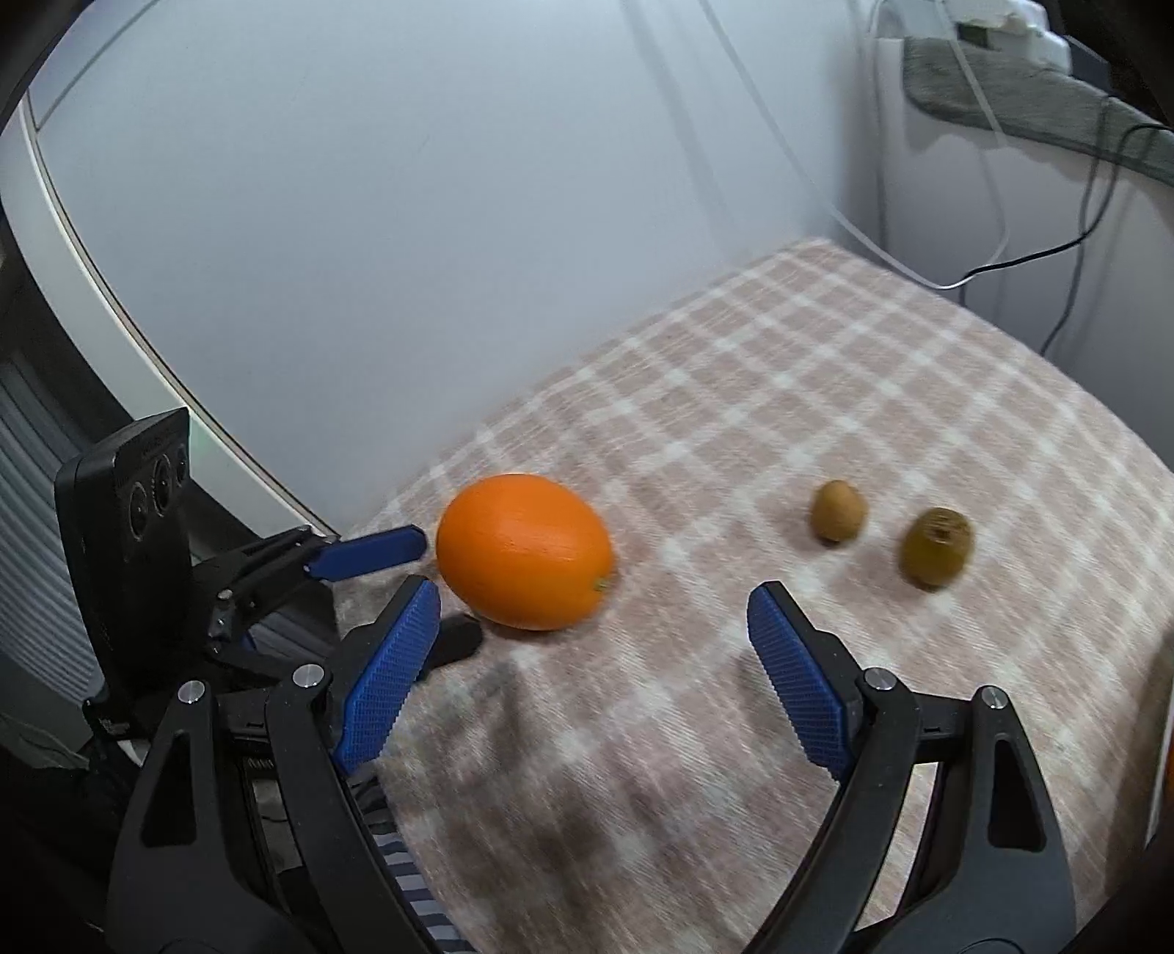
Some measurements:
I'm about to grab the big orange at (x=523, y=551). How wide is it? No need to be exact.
Around 71 millimetres
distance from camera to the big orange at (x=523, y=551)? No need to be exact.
Around 165 millimetres
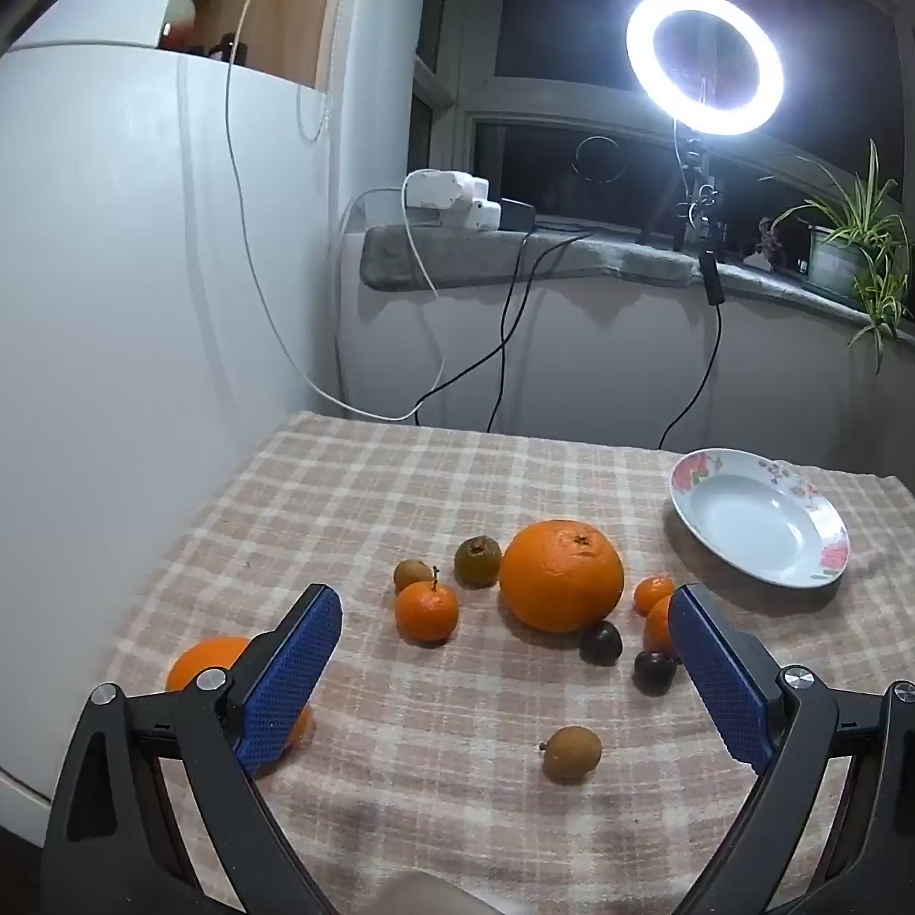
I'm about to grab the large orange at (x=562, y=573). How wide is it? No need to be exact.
Around 73 millimetres
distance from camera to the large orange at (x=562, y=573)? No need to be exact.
Around 230 millimetres
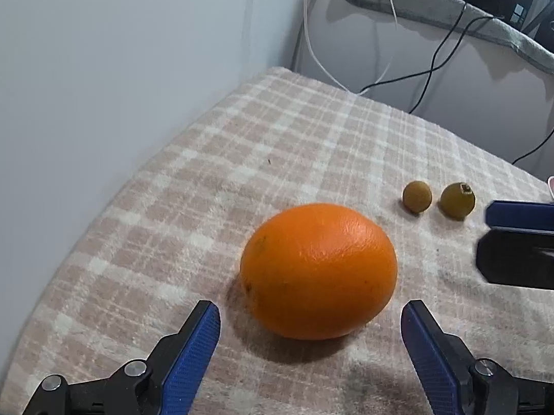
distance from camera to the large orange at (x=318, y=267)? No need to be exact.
Around 118 millimetres
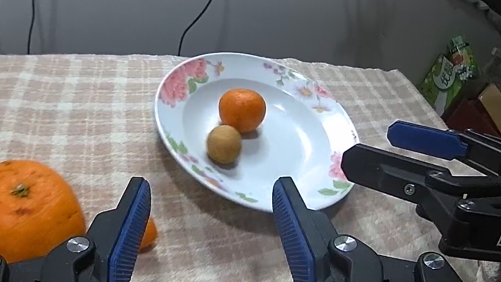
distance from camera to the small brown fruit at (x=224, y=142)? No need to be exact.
Around 229 millimetres
